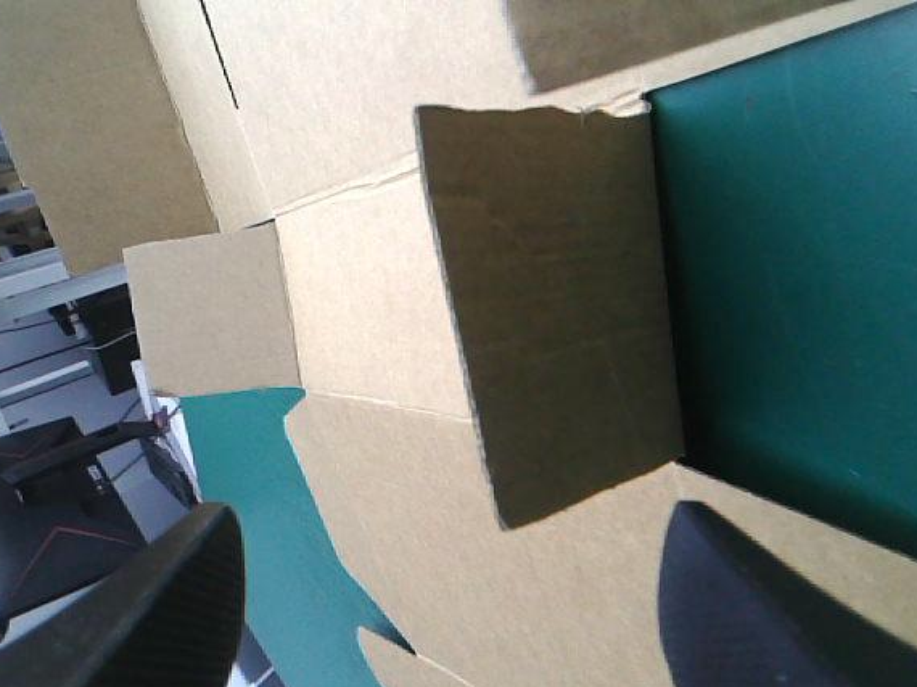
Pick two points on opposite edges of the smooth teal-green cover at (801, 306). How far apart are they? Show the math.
Real size ≈ 11.5 cm
Opposite edges: (801, 44), (801, 509)
Size in the image = 509 − 44 = 465 px
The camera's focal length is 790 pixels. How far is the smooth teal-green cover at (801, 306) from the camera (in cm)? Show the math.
Distance from the camera = focal length × real size ÷ size in the image = 790 × 11.5 ÷ 465 = 19.5 cm
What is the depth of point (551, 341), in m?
0.179
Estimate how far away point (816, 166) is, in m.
0.177
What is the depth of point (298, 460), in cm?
57.0
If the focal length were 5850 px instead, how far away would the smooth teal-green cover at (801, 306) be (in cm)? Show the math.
Distance from the camera = focal length × real size ÷ size in the image = 5850 × 11.5 ÷ 465 = 144.7 cm
